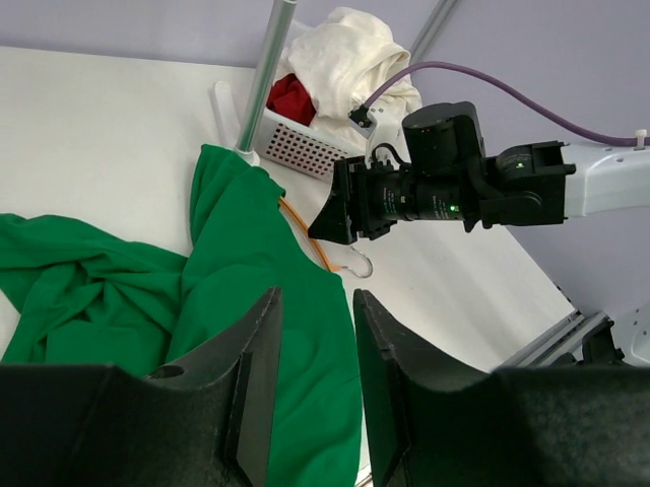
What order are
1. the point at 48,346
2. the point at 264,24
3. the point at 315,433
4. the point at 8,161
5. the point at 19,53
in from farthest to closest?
1. the point at 264,24
2. the point at 19,53
3. the point at 8,161
4. the point at 315,433
5. the point at 48,346

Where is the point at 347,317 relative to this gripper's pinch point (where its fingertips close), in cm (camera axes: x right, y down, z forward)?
(2.9, 7.1, 36.2)

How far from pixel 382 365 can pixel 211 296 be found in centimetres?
34.6

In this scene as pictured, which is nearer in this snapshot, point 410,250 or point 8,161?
point 8,161

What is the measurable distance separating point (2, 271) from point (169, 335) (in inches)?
6.55

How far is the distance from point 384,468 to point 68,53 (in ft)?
2.430

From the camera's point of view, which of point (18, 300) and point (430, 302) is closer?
point (18, 300)

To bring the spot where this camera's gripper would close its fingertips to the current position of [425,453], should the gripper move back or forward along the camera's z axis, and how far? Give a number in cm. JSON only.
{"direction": "back", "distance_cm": 9.5}

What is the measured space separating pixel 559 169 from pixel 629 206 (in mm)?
71

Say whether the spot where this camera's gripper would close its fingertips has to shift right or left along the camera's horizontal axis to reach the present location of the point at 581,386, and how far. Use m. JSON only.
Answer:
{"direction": "right", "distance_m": 0.024}

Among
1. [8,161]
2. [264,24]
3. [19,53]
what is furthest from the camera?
[264,24]

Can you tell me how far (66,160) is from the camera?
18.94 inches

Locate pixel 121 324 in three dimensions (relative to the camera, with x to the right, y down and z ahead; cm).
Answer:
(-19.7, 7.4, 37.8)

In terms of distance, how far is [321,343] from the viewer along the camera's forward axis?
0.463 metres

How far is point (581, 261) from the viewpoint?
806 mm

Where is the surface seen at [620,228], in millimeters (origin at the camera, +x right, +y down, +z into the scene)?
(558, -35, 744)

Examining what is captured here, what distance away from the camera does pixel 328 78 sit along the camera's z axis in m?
0.578

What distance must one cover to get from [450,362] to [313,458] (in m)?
0.343

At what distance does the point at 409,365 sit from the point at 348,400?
38.6cm

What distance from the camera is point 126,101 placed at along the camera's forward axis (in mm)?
585

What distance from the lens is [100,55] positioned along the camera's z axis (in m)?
0.628

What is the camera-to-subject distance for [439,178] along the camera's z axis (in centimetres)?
40.0

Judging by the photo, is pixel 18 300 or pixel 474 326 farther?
pixel 474 326

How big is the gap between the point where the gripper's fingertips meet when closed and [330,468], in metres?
0.300

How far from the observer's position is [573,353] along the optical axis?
2.215ft

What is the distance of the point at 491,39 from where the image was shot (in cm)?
85.8

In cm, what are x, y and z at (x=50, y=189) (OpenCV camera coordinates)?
(-31.6, -6.7, 44.9)
